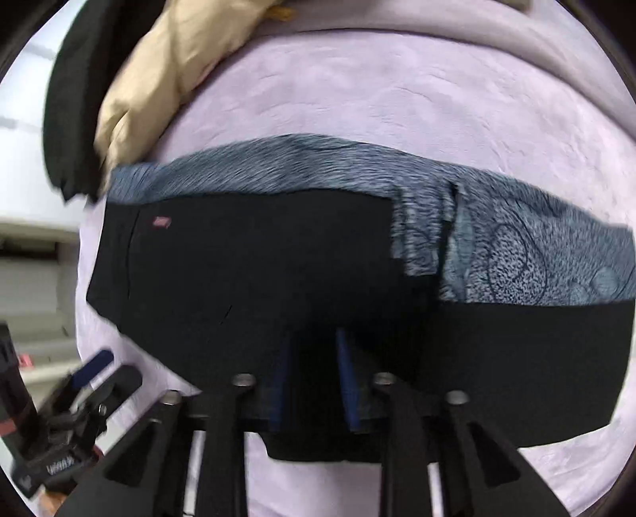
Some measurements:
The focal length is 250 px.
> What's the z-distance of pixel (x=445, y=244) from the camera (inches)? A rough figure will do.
Around 5 inches.
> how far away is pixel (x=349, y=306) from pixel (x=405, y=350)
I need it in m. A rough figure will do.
Around 0.04 meters.
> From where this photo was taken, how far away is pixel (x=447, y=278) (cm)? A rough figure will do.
Around 12 centimeters.
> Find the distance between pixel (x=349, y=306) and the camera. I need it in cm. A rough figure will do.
Around 14 centimeters.
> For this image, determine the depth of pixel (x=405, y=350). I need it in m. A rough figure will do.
Around 0.13 meters.
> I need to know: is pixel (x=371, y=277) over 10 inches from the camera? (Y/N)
N.
